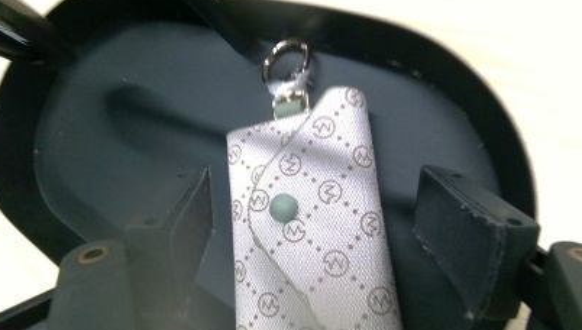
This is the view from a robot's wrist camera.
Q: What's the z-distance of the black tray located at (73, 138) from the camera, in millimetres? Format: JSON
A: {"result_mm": 207}
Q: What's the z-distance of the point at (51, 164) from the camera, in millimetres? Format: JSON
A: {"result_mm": 210}
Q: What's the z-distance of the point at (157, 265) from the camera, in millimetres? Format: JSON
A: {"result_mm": 66}
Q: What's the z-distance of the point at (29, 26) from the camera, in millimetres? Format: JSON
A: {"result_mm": 169}
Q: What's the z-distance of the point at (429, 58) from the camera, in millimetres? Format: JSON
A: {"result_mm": 115}
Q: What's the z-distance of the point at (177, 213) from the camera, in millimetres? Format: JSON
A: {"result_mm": 72}
